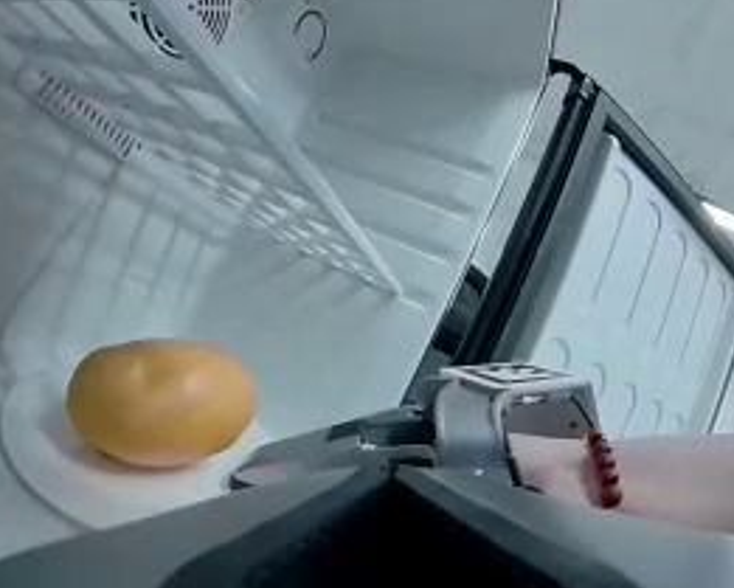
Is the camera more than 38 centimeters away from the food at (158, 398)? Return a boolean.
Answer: False
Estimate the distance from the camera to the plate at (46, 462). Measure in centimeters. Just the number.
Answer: 17.1
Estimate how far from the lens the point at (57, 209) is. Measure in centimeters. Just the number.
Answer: 23.1
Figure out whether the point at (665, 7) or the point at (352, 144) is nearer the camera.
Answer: point at (352, 144)
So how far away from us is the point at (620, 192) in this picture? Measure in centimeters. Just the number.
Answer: 36.9
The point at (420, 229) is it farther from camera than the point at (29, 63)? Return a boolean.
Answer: True
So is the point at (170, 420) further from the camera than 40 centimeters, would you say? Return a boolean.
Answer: False
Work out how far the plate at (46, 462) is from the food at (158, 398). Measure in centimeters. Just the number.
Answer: 6.5
